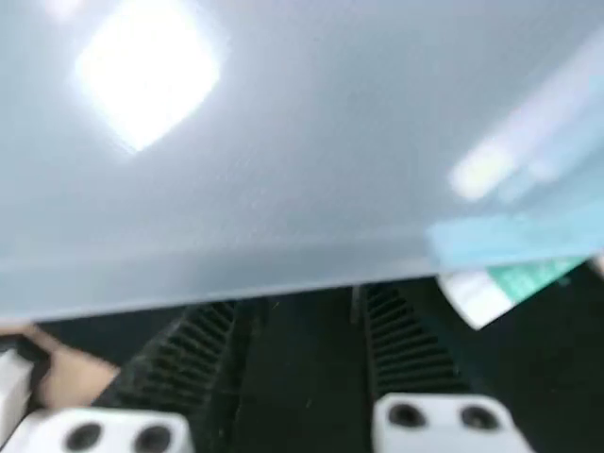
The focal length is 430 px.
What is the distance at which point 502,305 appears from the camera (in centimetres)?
12.7

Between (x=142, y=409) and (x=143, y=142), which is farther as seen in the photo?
(x=143, y=142)

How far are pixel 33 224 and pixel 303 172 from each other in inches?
3.26

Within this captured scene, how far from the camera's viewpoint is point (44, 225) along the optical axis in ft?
0.42

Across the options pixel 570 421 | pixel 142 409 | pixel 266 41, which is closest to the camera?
pixel 142 409

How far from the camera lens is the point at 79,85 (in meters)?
0.11

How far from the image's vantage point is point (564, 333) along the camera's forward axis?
149 millimetres

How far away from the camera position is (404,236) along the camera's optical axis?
0.416ft

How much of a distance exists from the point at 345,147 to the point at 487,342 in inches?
3.34

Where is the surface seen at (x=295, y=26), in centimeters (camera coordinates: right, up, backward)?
(0.0, 4.8, -10.6)

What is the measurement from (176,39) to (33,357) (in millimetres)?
113

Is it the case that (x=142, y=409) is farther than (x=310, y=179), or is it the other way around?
(x=310, y=179)

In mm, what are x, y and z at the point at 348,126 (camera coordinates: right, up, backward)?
(14, 26, -117)

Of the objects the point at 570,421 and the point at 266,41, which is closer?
the point at 266,41

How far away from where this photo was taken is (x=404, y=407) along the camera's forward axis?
0.258ft

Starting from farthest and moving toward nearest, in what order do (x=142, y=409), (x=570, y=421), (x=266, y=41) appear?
(x=570, y=421)
(x=266, y=41)
(x=142, y=409)

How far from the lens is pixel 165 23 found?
106 mm

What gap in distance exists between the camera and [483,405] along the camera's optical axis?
0.08 metres

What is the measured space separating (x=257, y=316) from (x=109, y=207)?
0.05 metres

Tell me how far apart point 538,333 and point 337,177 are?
0.303 ft

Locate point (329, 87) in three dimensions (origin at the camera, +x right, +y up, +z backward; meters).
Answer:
(0.009, 0.036, -0.113)

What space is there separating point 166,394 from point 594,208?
120mm

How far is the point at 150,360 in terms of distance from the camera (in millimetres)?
92
